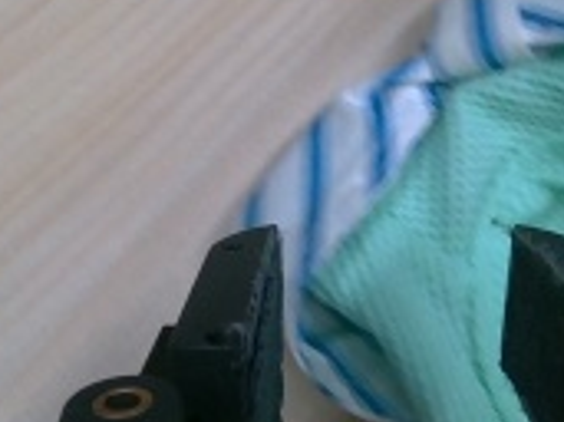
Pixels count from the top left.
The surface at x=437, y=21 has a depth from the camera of 170 millimeters.
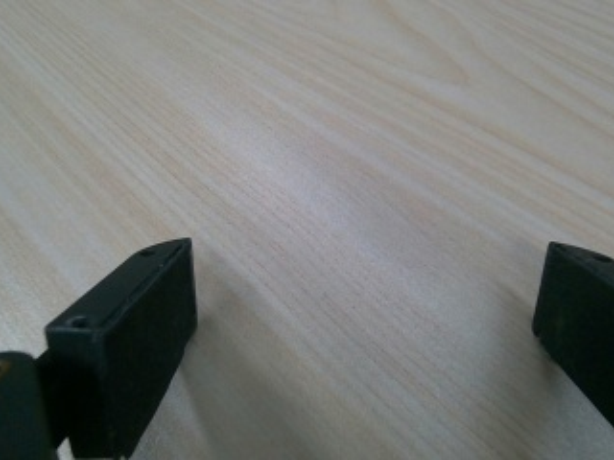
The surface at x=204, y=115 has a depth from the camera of 136 millimeters.
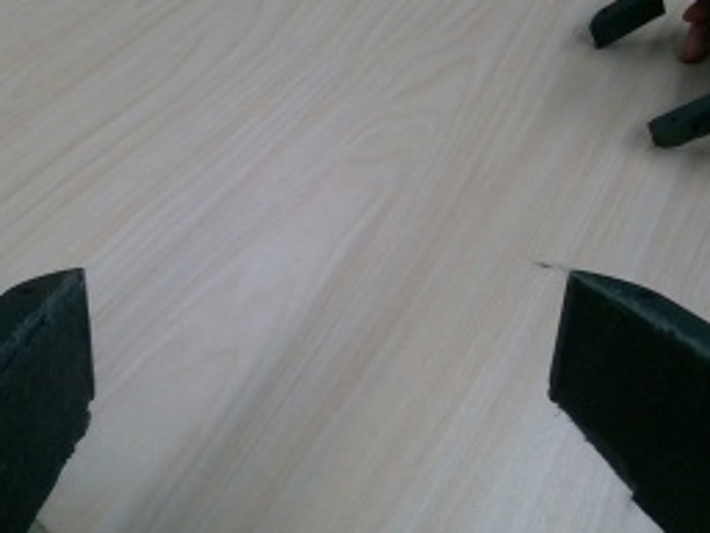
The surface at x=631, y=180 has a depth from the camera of 342 millimeters.
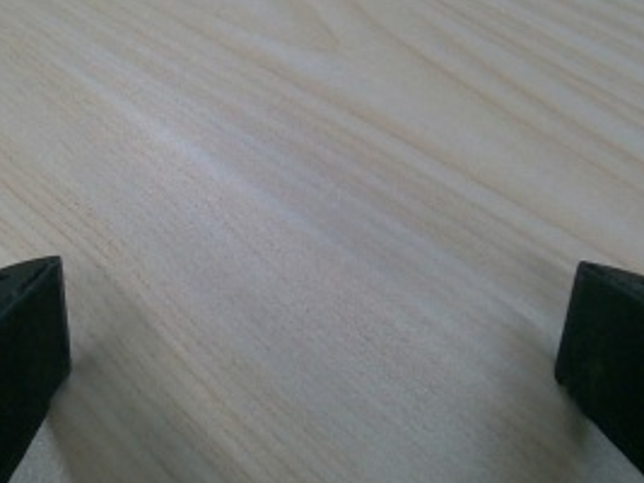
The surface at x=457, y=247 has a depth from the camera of 114 millimeters.
